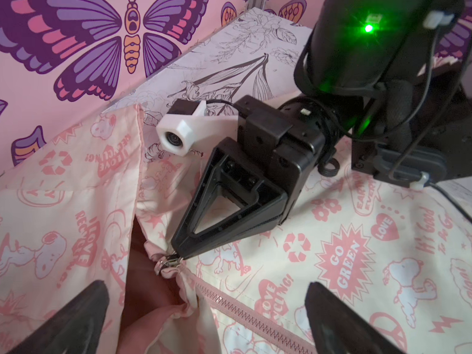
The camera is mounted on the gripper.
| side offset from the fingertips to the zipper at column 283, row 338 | 65 mm to the right |
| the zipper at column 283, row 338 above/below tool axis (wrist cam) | 110 mm down |
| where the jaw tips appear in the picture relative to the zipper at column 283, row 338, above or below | above |
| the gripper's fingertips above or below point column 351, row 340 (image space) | above |
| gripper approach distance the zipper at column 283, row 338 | 37 mm |
